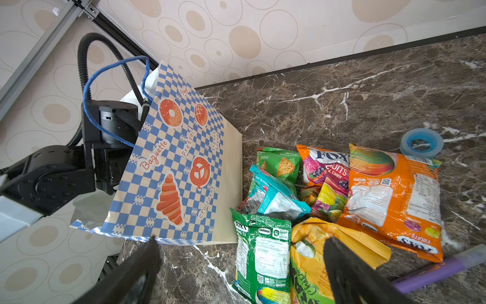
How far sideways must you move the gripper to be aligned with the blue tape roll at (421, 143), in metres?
0.30 m right
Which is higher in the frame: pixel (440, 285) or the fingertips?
the fingertips
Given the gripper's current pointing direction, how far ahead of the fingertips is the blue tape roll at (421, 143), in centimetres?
approx. 20 cm
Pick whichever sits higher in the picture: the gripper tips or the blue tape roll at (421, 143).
the blue tape roll at (421, 143)
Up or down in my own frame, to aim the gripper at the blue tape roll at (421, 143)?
down
